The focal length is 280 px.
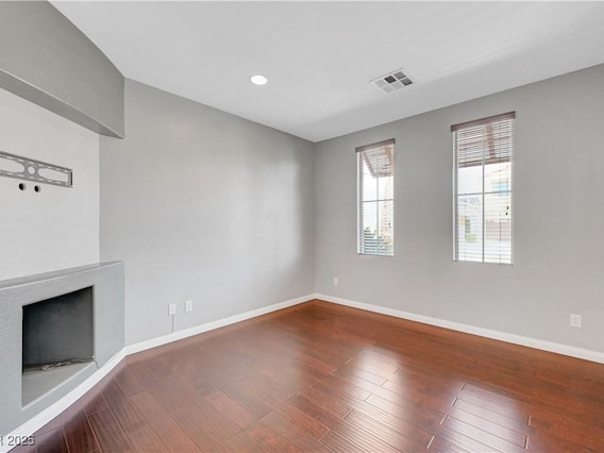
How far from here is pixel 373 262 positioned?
170 inches

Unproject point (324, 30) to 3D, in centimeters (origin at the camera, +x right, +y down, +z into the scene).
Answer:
(19, -156, 219)

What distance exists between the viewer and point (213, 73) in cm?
286

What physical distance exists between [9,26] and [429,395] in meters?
3.78

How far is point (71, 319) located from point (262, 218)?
2.47 m

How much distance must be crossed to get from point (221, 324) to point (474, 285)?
3.26 metres

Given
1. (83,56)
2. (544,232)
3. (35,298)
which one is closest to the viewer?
(35,298)

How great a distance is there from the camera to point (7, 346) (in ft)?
5.80

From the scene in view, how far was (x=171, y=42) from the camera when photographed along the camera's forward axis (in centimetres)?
238

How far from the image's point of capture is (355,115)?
12.8 feet

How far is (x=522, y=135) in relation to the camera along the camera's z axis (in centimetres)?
295

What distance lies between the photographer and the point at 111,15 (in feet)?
6.90

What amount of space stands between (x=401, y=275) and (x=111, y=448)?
3.51 m

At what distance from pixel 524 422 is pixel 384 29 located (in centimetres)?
303

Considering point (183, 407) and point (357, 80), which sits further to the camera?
point (357, 80)

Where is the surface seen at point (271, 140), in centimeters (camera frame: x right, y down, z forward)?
(-47, -136, 443)

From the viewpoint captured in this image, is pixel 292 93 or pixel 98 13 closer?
pixel 98 13

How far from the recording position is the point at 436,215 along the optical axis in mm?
3620

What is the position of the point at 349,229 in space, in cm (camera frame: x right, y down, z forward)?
(82, 5, 468)

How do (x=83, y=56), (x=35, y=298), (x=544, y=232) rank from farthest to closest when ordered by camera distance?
1. (x=544, y=232)
2. (x=83, y=56)
3. (x=35, y=298)

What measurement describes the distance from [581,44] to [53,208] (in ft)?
15.1

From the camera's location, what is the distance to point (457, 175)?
11.3 ft
